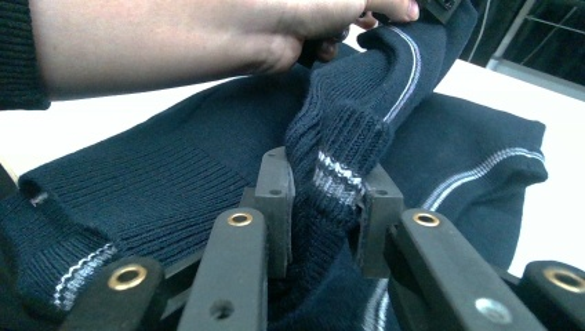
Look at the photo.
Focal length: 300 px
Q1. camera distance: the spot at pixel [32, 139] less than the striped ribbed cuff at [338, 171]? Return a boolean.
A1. false

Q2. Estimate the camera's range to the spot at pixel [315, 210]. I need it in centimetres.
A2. 9.1 cm

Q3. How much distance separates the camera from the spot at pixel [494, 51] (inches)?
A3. 56.0 in

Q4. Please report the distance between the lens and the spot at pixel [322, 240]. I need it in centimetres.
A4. 9.2 cm

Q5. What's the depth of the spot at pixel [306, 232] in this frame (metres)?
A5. 0.093 m

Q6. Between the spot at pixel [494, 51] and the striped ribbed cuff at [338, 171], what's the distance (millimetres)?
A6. 1731 mm

